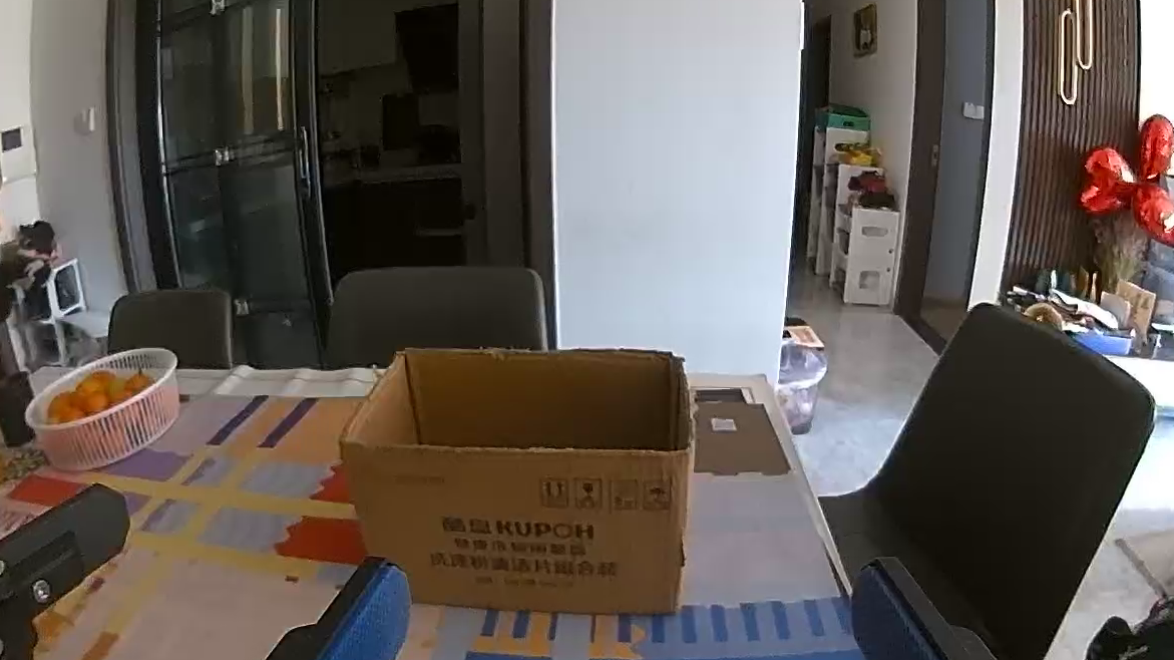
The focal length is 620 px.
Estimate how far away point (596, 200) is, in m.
1.47
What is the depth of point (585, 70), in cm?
133.5
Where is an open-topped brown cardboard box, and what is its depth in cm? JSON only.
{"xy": [522, 479], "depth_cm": 37.5}
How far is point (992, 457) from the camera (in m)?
0.70
